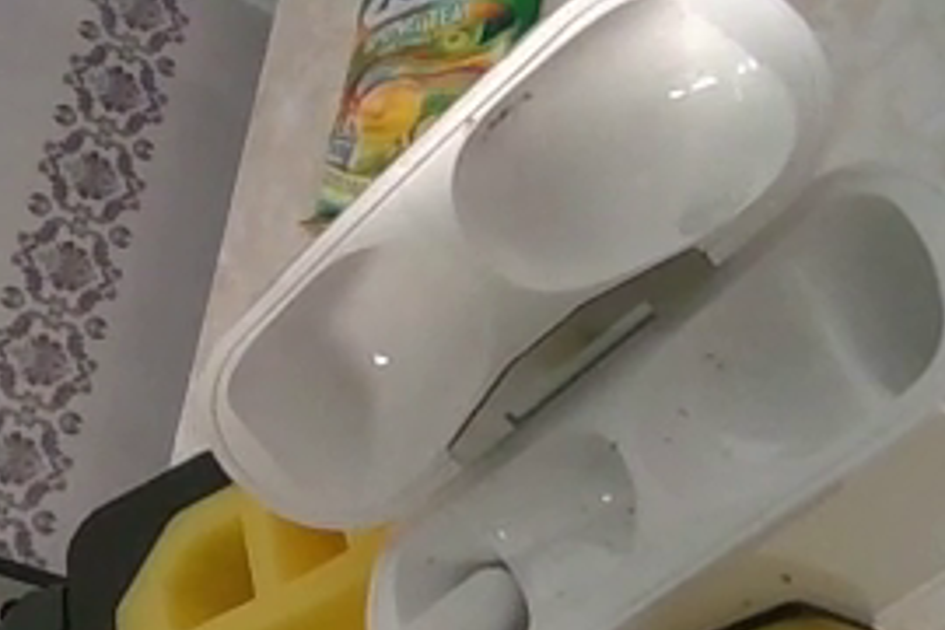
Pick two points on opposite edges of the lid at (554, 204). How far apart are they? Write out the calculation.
Real size ~ 6.2 cm
Edge pixels: (231, 474), (790, 8)
Size in pixels = sqrt((790 - 231)**2 + (474 - 8)**2) = 728 px
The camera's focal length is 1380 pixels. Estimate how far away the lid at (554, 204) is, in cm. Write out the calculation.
Distance from the camera = focal length * real size / size in pixels = 1380 * 6.2 / 728 = 11.8 cm
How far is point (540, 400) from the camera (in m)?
0.12
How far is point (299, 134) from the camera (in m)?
0.79
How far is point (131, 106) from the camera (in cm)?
87.6
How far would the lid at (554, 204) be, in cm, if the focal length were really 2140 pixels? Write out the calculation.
Distance from the camera = focal length * real size / size in pixels = 2140 * 6.2 / 728 = 18.2 cm
